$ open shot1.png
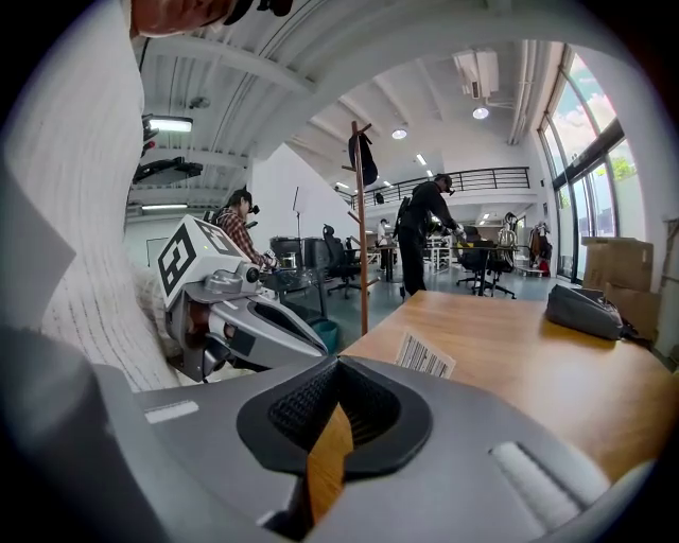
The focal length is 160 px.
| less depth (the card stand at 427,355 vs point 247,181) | card stand at 427,355 |
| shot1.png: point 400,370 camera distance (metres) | 0.08 |
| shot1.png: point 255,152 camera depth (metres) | 2.09 |
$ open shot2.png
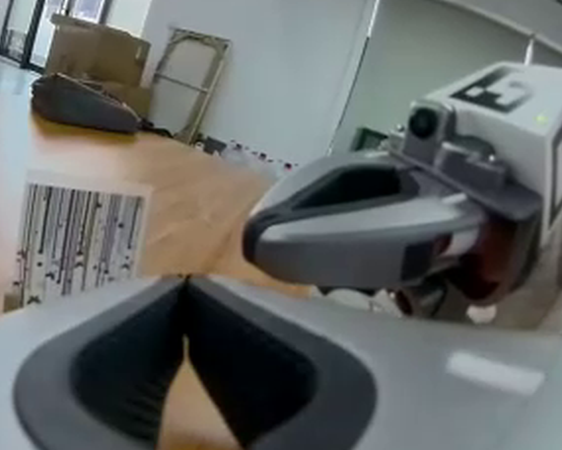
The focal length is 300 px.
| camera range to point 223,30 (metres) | 2.56 |
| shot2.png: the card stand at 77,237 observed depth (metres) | 0.19 |
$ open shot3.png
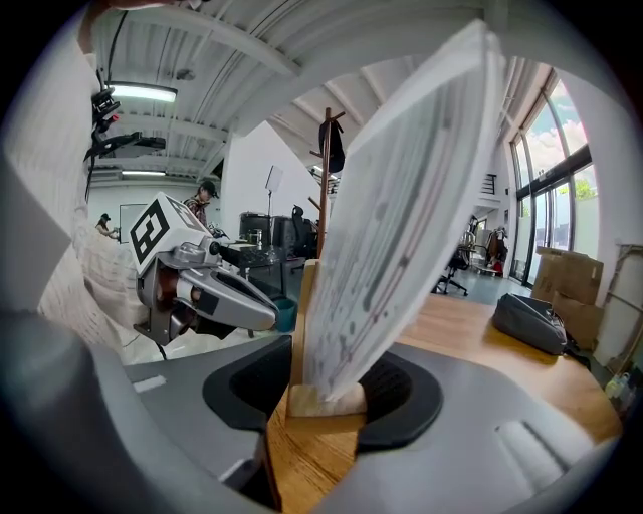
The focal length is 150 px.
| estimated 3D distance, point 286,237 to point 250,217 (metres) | 0.97 |
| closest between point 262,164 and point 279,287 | point 279,287 |
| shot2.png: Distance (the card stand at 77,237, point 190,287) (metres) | 0.14 |
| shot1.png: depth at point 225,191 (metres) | 3.34 |
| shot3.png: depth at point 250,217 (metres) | 2.48 |
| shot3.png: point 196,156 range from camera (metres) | 2.61 |
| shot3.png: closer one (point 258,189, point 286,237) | point 258,189 |
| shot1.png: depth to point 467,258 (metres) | 2.38 |
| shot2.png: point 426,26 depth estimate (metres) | 2.60 |
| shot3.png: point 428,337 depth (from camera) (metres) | 0.37 |
